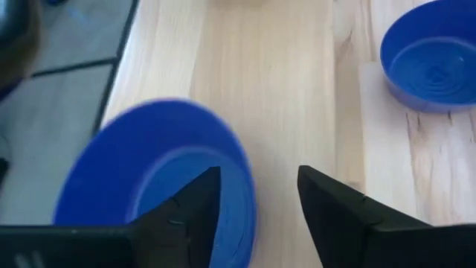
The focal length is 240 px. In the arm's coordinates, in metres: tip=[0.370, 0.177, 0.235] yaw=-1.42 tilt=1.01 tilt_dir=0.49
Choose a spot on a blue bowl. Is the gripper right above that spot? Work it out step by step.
Blue bowl: pixel (428, 43)
Spot straight below the gripper: (288, 201)
Error right in the image ≈ 0.151 m
Error up in the image ≈ 0.197 m
Image right, in the arm's axes = (cos(yaw), sin(yaw)) = (cos(-1.42), sin(-1.42)) = (0.150, -0.989)
Image up, in the arm's axes = (-sin(yaw), cos(yaw)) = (0.989, 0.150)
Move = error right · image right + error up · image up = 0.151 · (0.150, -0.989) + 0.197 · (0.989, 0.150) = (0.217, -0.120) m
Target = tip + move = (0.370, 0.177) + (0.217, -0.120) = (0.587, 0.057) m
Length of the move = √(0.217² + (-0.120)²) = 0.248 m
Lined up (within 0.02 m)? 0.248 ≥ 0.02, so no
